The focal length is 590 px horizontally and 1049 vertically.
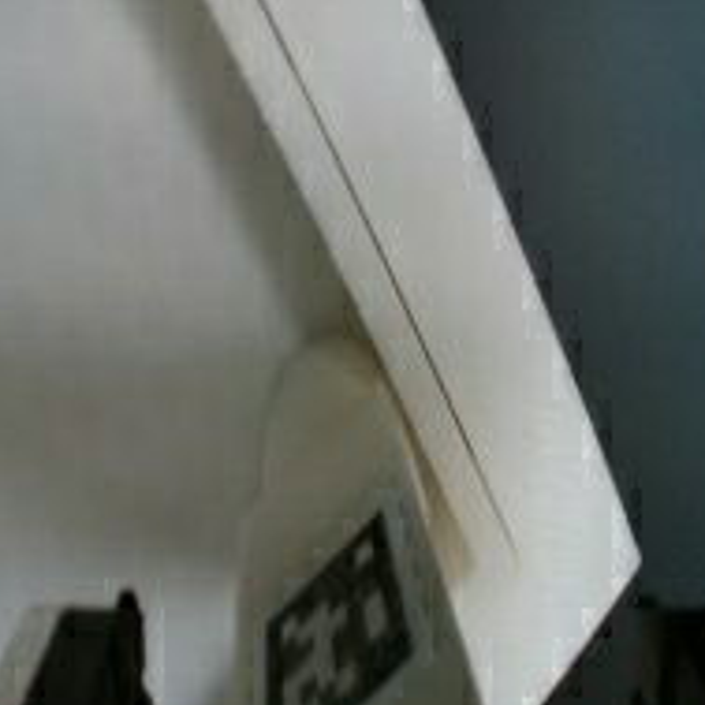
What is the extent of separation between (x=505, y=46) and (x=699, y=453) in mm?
82

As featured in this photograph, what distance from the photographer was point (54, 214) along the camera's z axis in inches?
4.70

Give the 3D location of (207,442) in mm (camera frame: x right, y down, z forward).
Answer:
(-33, 11, 133)

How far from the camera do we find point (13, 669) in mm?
75

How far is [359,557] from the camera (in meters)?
0.086

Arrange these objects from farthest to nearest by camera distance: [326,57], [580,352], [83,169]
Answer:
[580,352] > [83,169] > [326,57]

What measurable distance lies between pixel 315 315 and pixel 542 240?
55mm

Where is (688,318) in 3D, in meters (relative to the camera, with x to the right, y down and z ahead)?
(0.084, -0.005, 0.149)

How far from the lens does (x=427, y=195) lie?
10.4 centimetres

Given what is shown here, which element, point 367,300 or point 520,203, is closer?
point 367,300

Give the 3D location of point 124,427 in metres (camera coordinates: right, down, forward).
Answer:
(-0.050, 0.009, 0.129)

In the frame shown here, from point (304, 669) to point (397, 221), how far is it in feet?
0.153

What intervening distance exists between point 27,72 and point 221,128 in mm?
37

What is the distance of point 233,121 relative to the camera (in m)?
0.121

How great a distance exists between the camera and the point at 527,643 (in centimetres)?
12.3

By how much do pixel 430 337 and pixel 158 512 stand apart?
67mm

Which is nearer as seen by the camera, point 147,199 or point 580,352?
point 147,199

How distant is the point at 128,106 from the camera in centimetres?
11.8

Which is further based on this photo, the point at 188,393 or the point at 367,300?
the point at 188,393

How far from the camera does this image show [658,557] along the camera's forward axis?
0.160 metres

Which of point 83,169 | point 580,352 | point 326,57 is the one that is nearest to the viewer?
point 326,57

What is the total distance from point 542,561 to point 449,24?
67mm

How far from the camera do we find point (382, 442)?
0.326ft
